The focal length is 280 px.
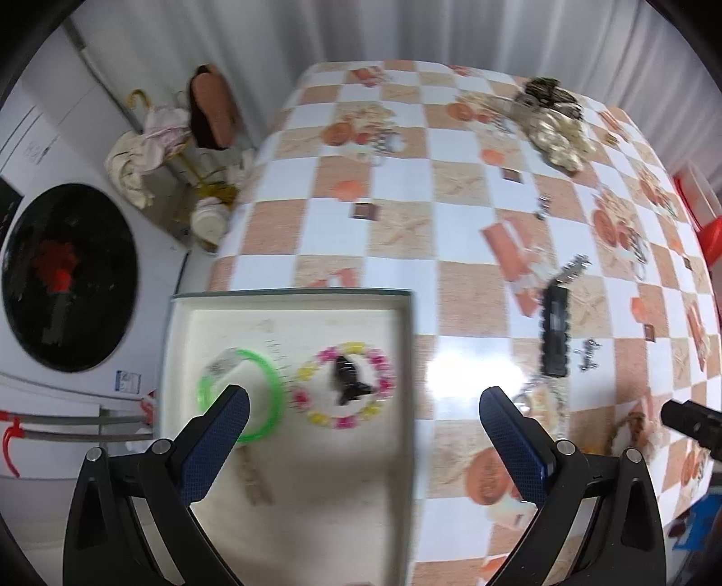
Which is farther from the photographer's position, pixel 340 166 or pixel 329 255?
pixel 340 166

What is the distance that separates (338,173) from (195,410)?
0.278 metres

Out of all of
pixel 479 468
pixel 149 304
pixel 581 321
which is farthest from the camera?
pixel 149 304

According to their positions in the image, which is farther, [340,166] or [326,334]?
[340,166]

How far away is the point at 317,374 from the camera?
0.679 feet

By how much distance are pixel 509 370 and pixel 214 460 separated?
0.695 feet

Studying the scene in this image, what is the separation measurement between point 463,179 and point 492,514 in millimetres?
323

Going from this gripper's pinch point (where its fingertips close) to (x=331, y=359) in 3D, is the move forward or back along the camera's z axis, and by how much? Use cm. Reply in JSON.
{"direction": "forward", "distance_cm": 7.8}

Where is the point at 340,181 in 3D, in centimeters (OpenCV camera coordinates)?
(-2.4, -13.3, 27.1)

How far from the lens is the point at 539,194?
25.0 centimetres

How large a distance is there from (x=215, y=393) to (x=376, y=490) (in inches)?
6.09

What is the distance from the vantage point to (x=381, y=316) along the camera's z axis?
22.0 centimetres

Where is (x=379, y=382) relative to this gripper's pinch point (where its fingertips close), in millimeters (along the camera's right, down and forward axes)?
(12, 21, 70)

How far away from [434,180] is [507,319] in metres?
0.160

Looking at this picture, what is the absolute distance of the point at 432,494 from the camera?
0.177 m

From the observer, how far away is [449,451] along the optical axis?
0.613 feet

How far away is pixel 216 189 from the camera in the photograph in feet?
2.934

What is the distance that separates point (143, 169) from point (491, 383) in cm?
80.7

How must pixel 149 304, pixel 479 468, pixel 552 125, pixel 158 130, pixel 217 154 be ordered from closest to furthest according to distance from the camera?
pixel 479 468
pixel 552 125
pixel 158 130
pixel 149 304
pixel 217 154

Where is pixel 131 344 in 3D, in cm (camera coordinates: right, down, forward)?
(-72.6, 11.2, 63.8)

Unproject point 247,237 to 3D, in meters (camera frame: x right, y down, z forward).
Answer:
(-0.119, -0.072, 0.259)

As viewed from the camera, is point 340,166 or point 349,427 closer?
point 349,427

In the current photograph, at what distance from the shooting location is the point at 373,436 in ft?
0.625

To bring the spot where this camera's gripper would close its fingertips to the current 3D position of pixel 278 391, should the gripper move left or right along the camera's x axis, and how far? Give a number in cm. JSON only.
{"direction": "left", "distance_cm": 6.6}

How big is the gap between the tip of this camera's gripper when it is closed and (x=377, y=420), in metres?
0.080

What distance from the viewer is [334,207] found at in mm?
260

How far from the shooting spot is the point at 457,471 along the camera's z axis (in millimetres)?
181
